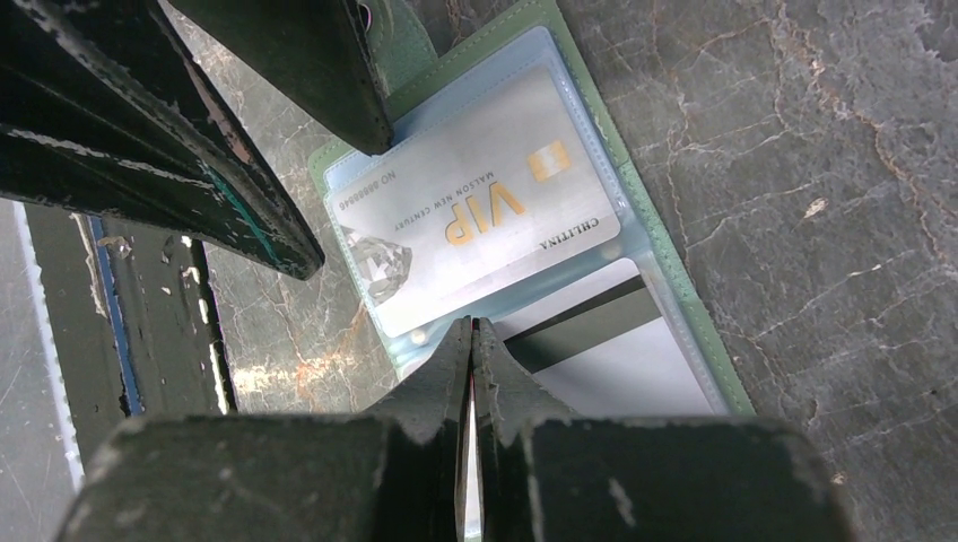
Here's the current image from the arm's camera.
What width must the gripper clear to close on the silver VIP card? About 5.6 cm, judging by the image.
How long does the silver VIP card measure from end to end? It's about 8.5 cm long.
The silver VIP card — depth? 15.1 cm from the camera.
